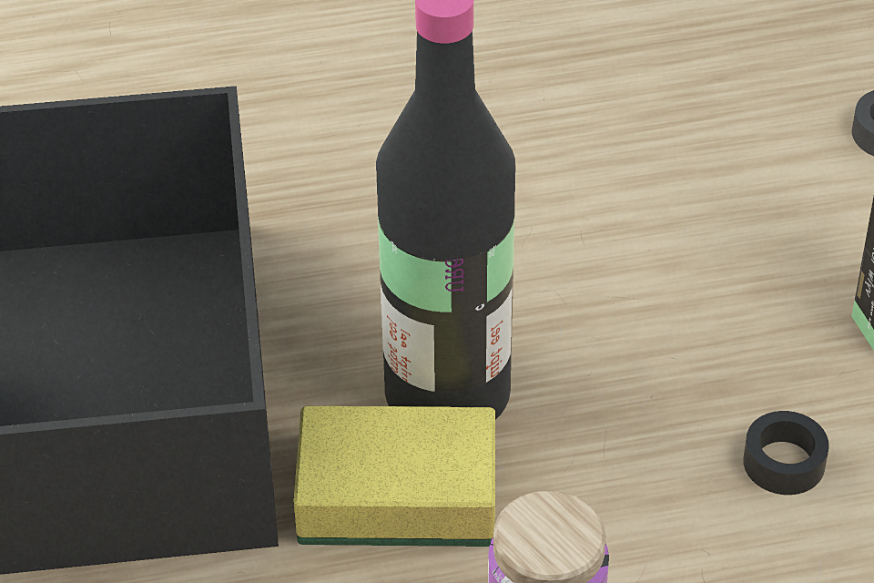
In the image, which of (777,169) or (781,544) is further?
(777,169)

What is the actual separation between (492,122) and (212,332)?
0.28 meters

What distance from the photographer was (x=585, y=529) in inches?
45.15

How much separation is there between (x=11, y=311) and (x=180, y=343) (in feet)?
0.37

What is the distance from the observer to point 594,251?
143.7cm

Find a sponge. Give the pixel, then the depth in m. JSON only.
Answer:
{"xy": [395, 475], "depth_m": 1.263}

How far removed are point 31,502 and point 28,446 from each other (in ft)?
0.15

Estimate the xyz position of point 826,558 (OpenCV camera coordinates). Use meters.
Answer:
(0.219, 0.151, 1.269)

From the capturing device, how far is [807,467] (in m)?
1.29

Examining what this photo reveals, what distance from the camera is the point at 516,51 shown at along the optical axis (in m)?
1.57

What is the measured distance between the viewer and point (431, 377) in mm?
1295

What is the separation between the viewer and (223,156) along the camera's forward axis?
1.40 metres

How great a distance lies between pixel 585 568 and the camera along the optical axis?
1132 mm

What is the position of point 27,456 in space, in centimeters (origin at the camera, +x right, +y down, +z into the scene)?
(-21.8, 8.8, 119.6)

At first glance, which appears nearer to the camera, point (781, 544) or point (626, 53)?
point (781, 544)

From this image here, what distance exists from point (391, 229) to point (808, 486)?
0.953 ft

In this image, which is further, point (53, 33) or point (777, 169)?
point (53, 33)

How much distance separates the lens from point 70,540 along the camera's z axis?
125.2 centimetres
